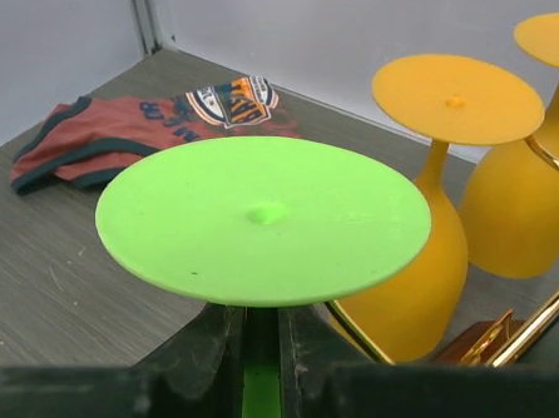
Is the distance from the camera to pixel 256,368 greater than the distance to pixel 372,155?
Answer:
No.
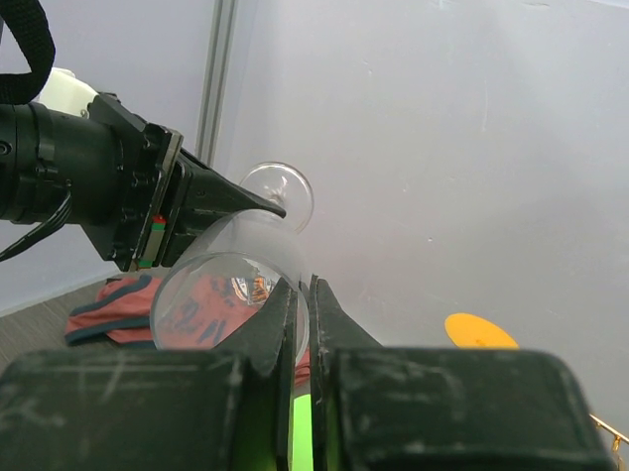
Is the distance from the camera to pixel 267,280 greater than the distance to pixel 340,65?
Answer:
No.
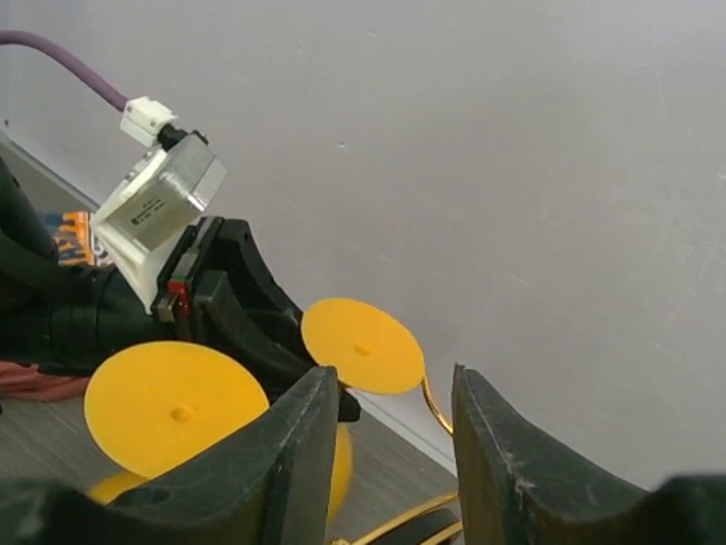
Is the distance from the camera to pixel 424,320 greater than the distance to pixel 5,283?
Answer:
Yes.
